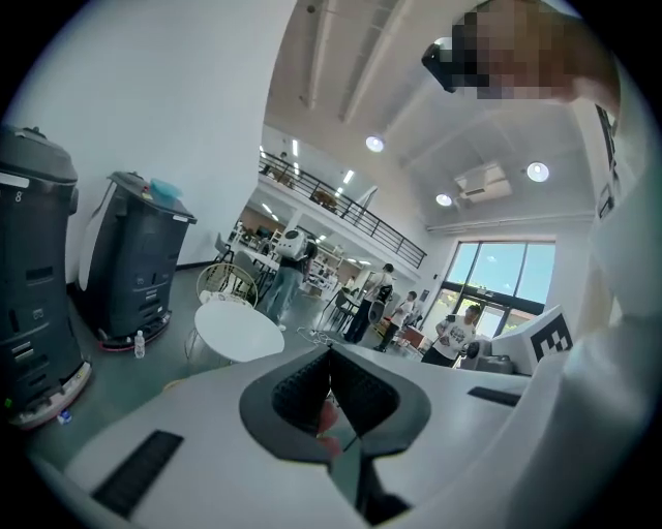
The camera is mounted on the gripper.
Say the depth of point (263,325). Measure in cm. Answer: 86.2 cm.
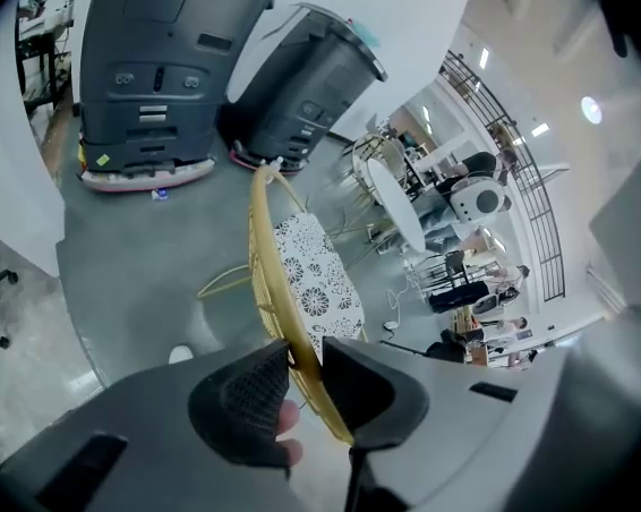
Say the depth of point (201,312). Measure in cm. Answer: 61.2 cm.
